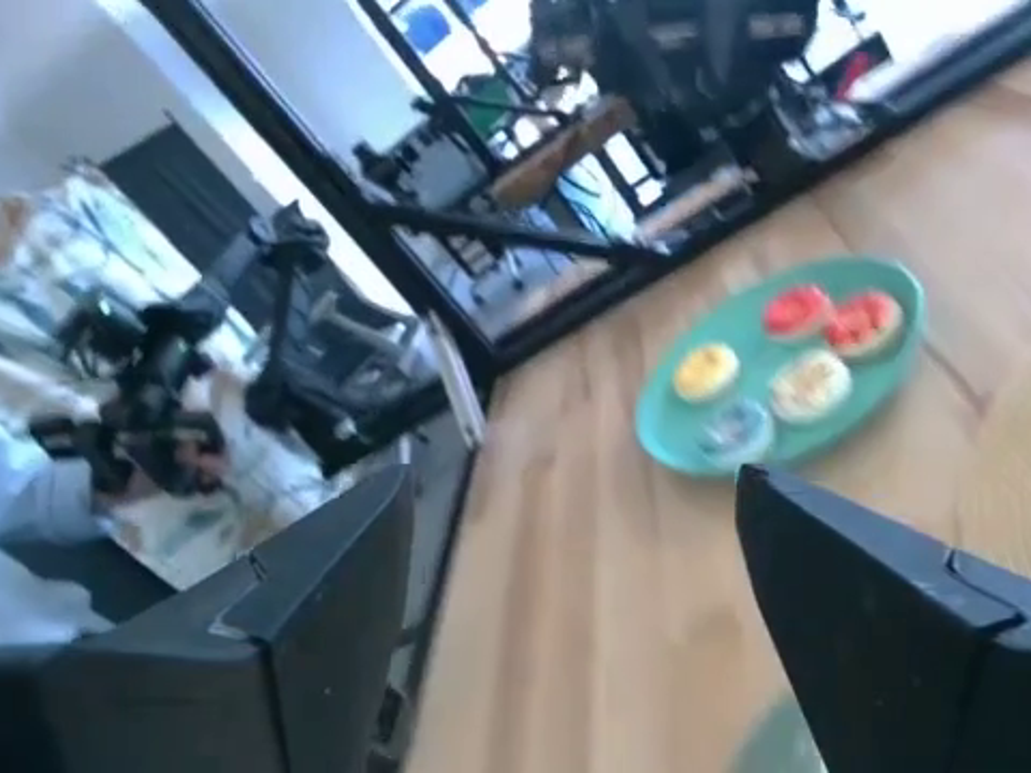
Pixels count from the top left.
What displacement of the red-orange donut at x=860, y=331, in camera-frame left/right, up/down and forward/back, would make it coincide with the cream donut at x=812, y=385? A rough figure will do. 3 centimetres to the left, 3 centimetres down, 1 centimetre back
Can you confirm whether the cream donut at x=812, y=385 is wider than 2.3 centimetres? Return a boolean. True
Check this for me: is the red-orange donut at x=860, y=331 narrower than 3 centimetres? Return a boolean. False
